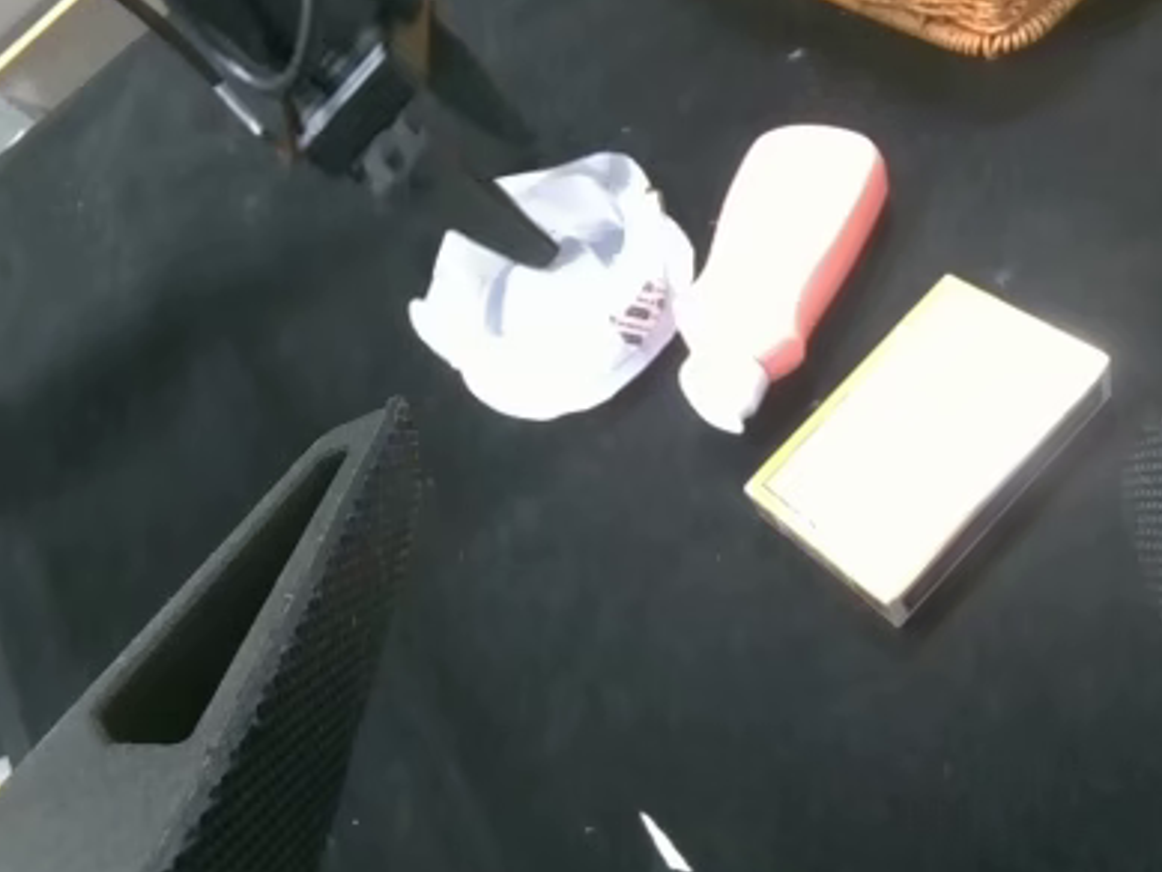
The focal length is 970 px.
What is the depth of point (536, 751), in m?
0.305
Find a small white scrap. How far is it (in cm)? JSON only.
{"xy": [661, 843], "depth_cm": 27.6}
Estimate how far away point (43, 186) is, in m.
0.623
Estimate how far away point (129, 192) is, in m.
0.573
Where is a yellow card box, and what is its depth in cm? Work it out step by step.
Position in the image: (975, 392)
Edges: (819, 560), (1036, 321)
Size in pixels = √((1036 - 819)² + (560 - 321)²) = 323 px
Actual size ≈ 9.6 cm
Distance = focal length × actual size / size in pixels = 970 × 9.6 / 323 = 28.8 cm
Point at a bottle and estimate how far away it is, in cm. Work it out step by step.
Position in the image: (808, 186)
Edges: (715, 243), (829, 301)
Size in pixels = √((829 - 715)² + (301 - 243)²) = 128 px
Actual size ≈ 4.6 cm
Distance = focal length × actual size / size in pixels = 970 × 4.6 / 128 = 34.9 cm
